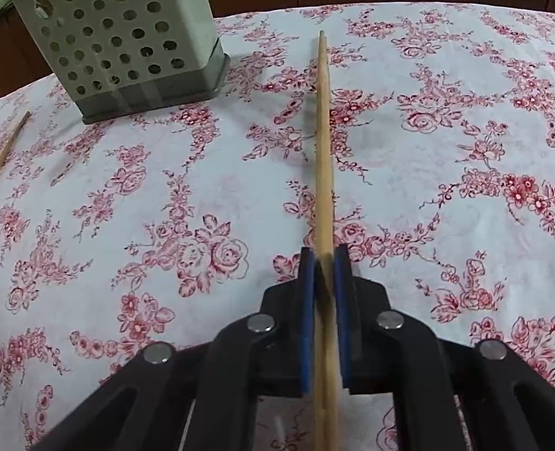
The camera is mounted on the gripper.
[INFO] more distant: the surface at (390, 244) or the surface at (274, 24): the surface at (274, 24)
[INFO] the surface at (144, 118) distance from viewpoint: 0.218 meters
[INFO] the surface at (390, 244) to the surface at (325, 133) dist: 0.068 meters
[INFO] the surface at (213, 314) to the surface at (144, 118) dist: 0.157 meters
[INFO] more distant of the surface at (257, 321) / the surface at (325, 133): the surface at (325, 133)
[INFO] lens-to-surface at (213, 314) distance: 0.131 meters
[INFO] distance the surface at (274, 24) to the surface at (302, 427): 0.293 meters
